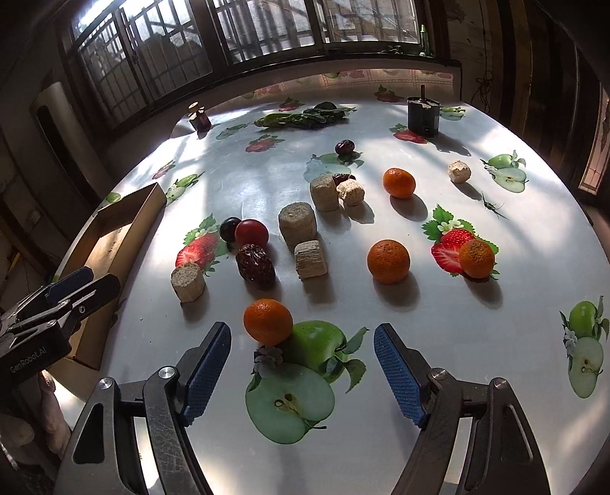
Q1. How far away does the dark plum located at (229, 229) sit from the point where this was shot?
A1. 8.9in

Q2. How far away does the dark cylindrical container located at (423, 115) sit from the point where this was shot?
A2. 11.3in

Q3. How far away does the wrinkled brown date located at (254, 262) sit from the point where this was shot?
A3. 7.2in

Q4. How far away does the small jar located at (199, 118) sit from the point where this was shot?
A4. 22.5in

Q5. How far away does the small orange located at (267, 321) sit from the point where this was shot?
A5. 5.6in

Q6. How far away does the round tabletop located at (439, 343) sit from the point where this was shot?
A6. 5.3in

